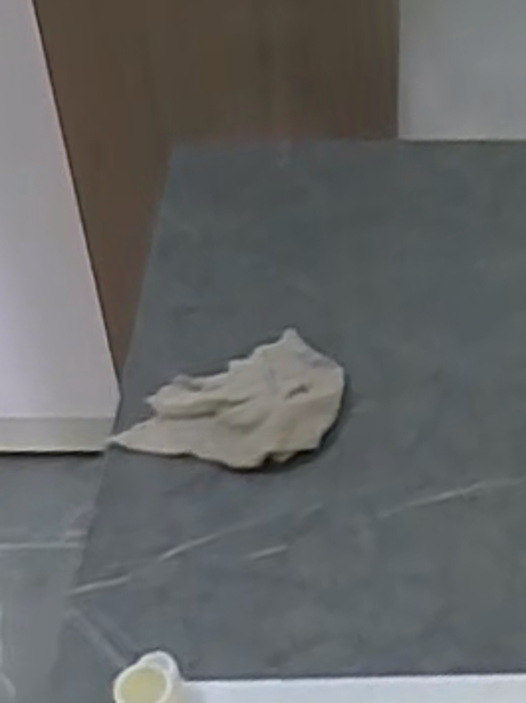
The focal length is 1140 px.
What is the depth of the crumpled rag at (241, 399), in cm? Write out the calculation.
Endpoints: (121, 448), (334, 359)
Real size ≈ 15.9 cm
Size in the image = √((334 - 121)² + (448 - 359)²) = 231 px
Distance = focal length × real size / size in the image = 1140 × 15.9 / 231 = 78.5 cm
